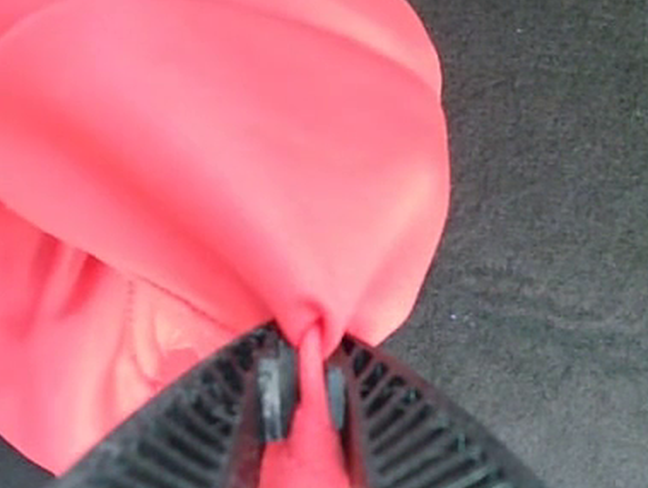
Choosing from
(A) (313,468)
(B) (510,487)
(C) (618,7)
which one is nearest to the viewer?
(B) (510,487)

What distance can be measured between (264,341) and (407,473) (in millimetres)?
42

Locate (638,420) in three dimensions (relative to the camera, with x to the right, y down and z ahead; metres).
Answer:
(0.103, 0.058, 0.250)

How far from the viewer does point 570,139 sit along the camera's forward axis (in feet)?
0.741

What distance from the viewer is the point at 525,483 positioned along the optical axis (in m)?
0.095

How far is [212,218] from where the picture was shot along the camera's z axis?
13.9 centimetres

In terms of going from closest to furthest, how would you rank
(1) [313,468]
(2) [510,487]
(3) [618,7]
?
(2) [510,487] < (1) [313,468] < (3) [618,7]

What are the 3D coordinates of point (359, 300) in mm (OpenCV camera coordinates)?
(7, 10, 141)

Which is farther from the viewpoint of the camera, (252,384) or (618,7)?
(618,7)

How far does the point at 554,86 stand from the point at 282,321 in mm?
128

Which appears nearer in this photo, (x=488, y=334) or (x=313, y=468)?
(x=313, y=468)

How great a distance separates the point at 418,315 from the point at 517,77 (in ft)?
0.255

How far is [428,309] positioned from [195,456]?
14.5 centimetres

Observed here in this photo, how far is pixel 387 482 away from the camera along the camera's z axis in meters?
0.098

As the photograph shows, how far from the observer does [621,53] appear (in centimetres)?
22.0

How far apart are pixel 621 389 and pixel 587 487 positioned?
0.036m

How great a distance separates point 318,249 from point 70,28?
58mm

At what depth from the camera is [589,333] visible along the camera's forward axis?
0.242m

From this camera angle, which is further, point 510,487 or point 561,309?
point 561,309

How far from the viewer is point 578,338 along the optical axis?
242 mm

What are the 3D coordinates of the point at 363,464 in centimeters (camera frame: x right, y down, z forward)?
(0.5, 2.9, 10.2)

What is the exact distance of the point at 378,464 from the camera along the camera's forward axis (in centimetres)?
10.1

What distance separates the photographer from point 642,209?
231mm
